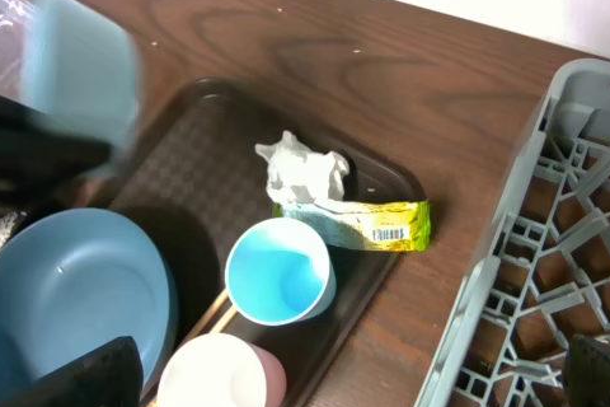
So in this frame, is the gripper off to the right or the left of the checker-textured brown serving tray seen at (187, 191)?
Right
As pictured, are the gripper fingers to the left or the right of the tissue seen at (305, 172)?
Right
Name the horizontal direction in the image that the small light-blue bowl seen at (74, 290) should be moved to align with the gripper.
Right
